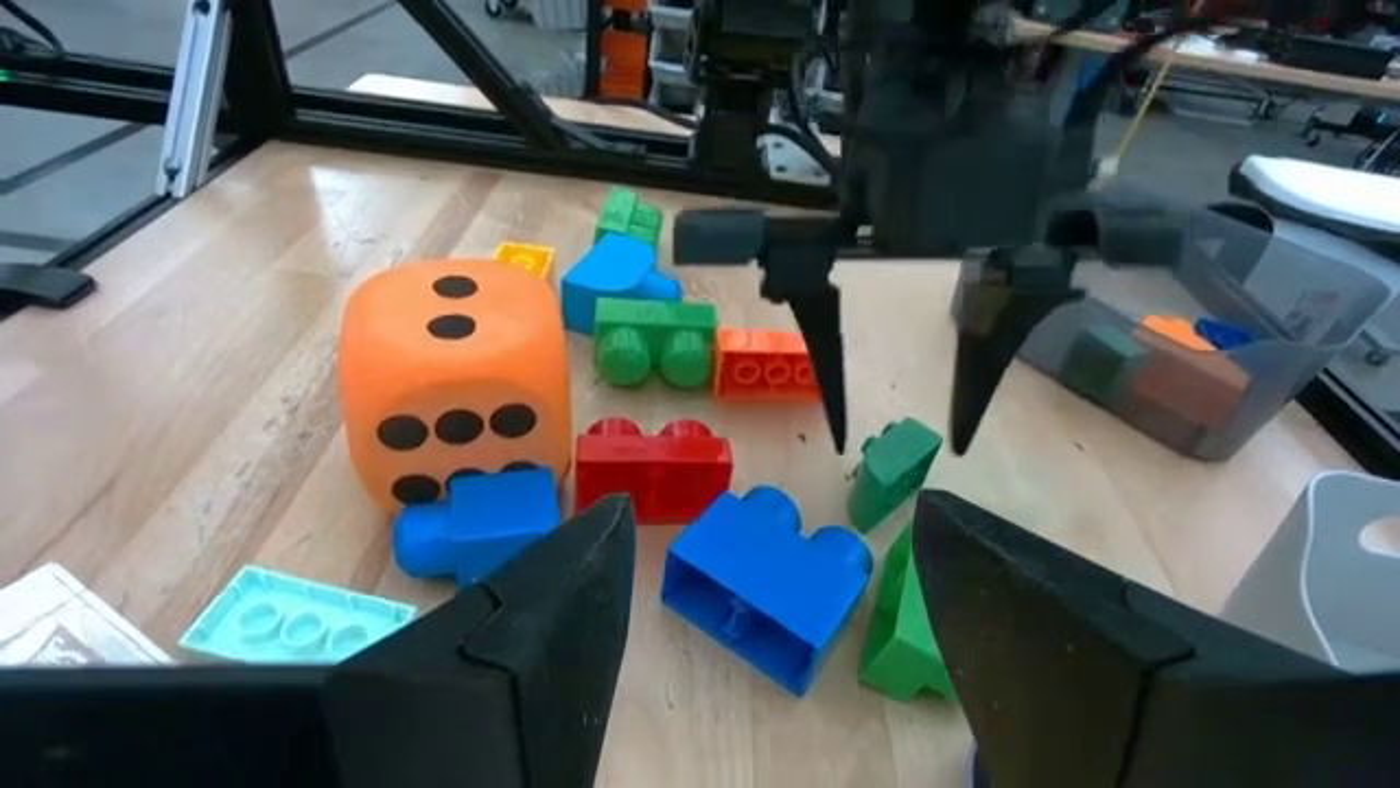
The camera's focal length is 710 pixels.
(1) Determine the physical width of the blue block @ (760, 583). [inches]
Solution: Roughly 2.5 inches.
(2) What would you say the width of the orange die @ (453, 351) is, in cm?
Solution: Probably around 7.8 centimeters.
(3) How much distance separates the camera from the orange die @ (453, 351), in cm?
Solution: Somewhere near 24.5 centimeters.
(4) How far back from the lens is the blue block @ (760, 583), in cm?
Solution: Its depth is about 24.7 centimeters.
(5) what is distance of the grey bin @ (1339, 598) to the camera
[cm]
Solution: Close to 27.9 centimeters.
